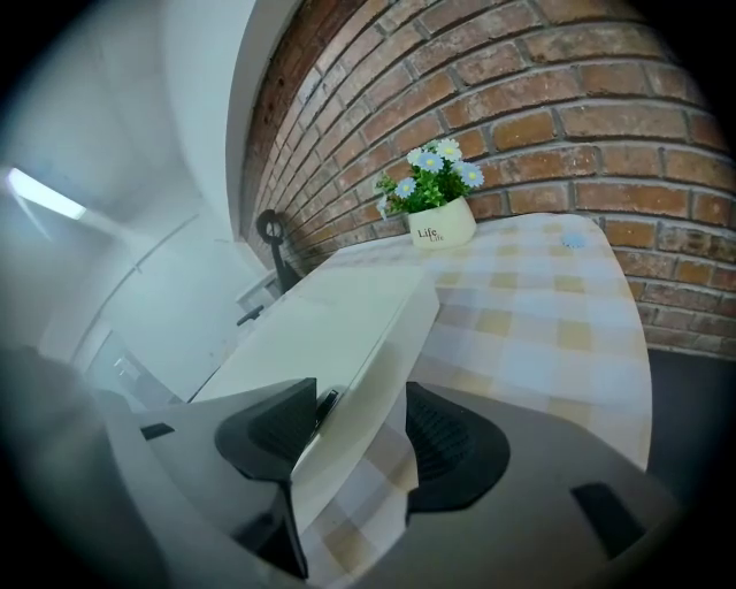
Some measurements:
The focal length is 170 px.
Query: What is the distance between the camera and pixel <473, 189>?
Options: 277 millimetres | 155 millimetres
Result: 277 millimetres
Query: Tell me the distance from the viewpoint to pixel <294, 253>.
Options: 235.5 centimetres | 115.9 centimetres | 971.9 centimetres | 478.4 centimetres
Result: 115.9 centimetres
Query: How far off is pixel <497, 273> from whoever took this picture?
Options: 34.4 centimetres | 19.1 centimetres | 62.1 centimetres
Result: 19.1 centimetres
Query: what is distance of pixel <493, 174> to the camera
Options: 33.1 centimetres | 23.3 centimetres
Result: 23.3 centimetres
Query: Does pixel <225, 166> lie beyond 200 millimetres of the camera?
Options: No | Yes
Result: Yes
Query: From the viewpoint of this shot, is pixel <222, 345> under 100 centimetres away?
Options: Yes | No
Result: No
